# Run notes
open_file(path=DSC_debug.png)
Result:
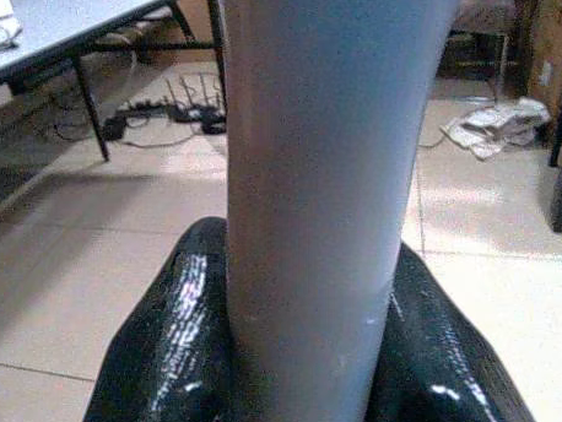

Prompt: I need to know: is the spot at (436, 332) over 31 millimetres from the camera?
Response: Yes.

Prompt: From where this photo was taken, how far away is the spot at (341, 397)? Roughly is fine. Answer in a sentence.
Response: It's 66 millimetres away.

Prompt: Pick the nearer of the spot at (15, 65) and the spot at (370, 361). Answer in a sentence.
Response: The spot at (370, 361) is in front.

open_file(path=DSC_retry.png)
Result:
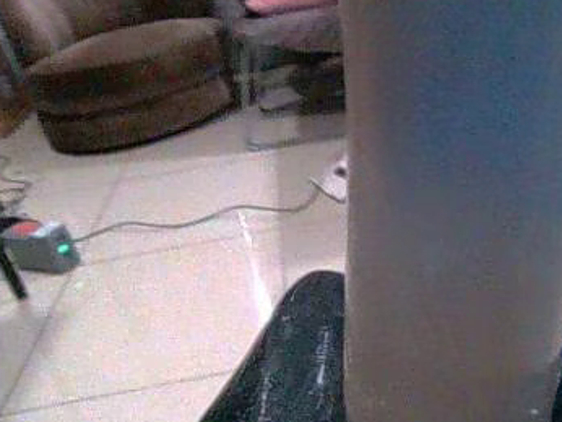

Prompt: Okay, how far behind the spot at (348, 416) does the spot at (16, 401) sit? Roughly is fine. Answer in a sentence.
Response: I'd say 1100 millimetres.

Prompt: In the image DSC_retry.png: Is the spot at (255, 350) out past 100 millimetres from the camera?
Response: No.

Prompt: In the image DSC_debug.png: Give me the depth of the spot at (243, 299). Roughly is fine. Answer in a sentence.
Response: That's 62 millimetres.

